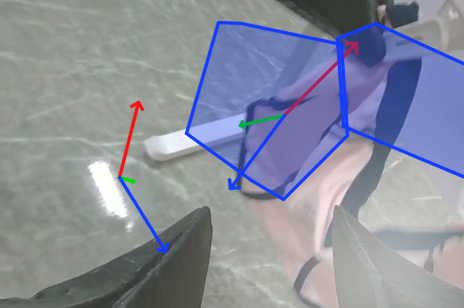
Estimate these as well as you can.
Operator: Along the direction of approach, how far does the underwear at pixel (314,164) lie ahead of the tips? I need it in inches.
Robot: 2.8 inches along the approach axis.
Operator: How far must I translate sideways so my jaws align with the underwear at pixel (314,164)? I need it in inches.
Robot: For the underwear at pixel (314,164): 0.8 inches to the right.
